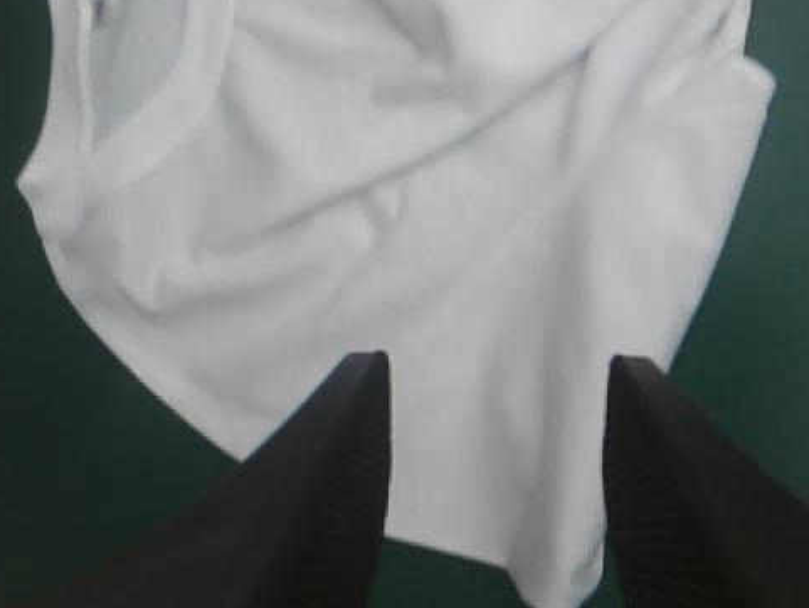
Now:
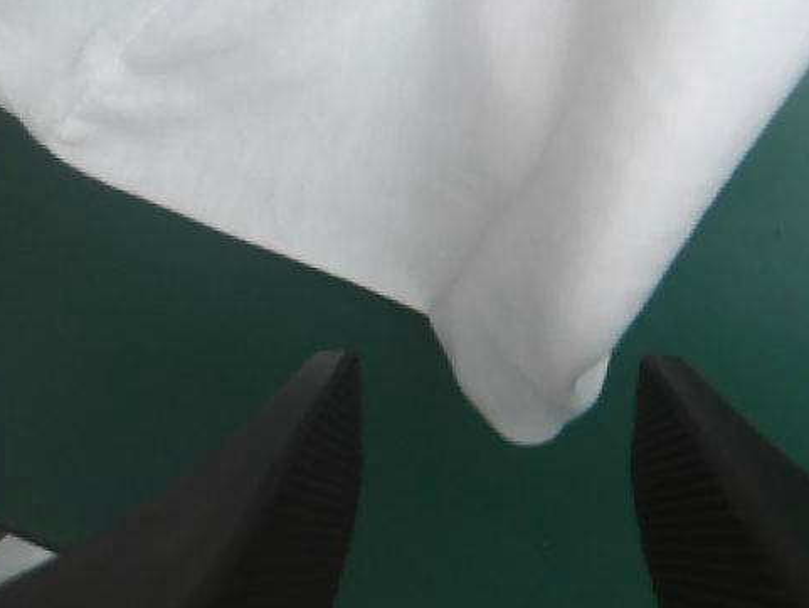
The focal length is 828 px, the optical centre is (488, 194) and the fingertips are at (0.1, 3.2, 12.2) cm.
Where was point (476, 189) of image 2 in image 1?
[517, 491]
